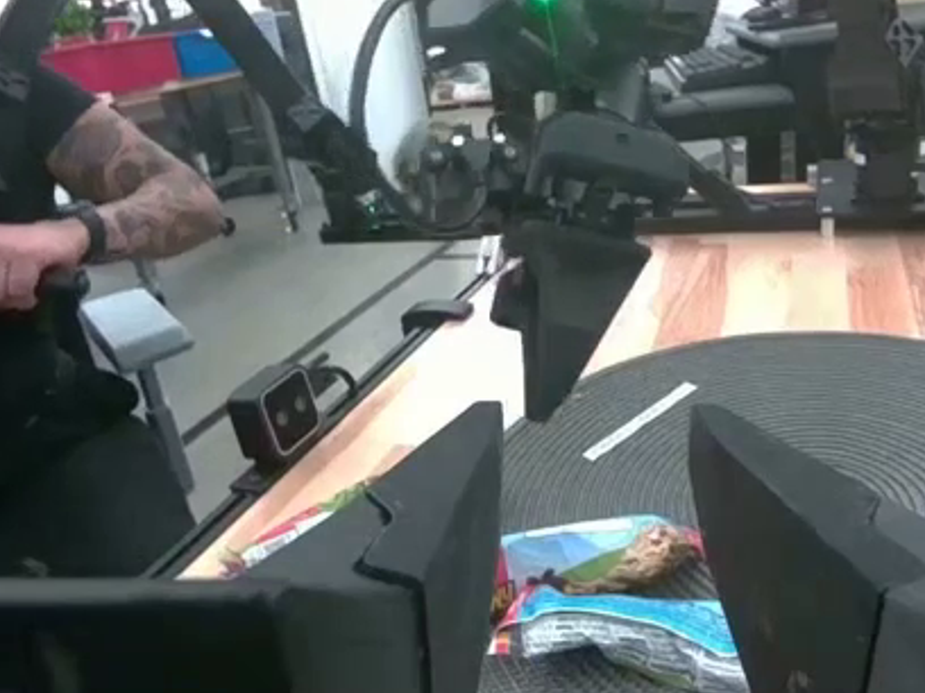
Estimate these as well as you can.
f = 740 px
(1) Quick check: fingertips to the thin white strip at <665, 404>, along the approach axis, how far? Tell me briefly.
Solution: About 30.7 cm.
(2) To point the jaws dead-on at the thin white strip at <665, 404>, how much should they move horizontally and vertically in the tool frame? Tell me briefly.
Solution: Move the gripper 7.3 cm right and 16.2 cm down.
